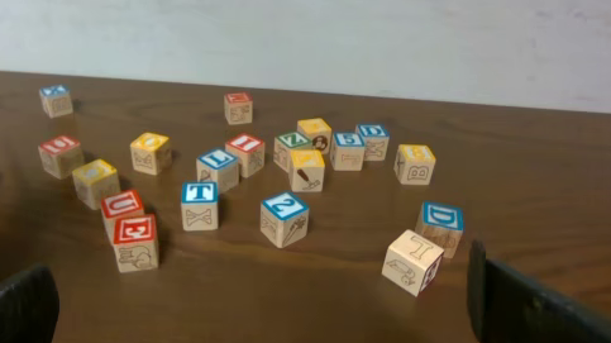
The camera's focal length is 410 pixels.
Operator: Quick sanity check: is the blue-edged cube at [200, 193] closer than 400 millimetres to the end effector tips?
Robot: Yes.
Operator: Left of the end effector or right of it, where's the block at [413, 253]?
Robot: Right.
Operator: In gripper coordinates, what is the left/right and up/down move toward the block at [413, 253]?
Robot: Right 111 millimetres, down 120 millimetres.
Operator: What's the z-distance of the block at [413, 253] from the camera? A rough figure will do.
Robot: Approximately 298 millimetres.
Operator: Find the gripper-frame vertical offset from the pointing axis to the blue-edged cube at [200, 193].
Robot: Down 104 millimetres.
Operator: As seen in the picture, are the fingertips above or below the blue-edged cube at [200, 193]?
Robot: Below.
